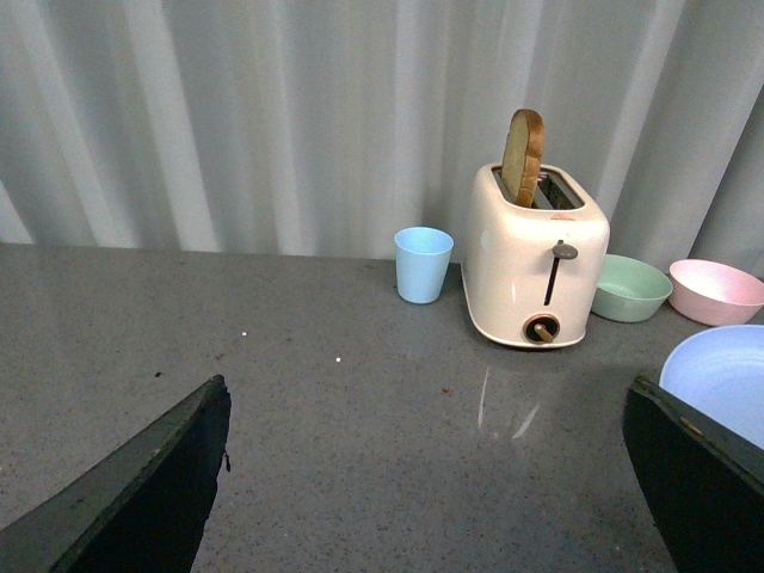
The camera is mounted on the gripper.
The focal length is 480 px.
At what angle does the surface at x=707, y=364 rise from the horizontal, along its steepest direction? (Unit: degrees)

55

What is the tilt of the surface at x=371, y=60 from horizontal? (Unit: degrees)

87

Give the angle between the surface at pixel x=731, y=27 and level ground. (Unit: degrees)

89

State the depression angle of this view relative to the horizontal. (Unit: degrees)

30

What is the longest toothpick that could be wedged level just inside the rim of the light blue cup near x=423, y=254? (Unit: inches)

3

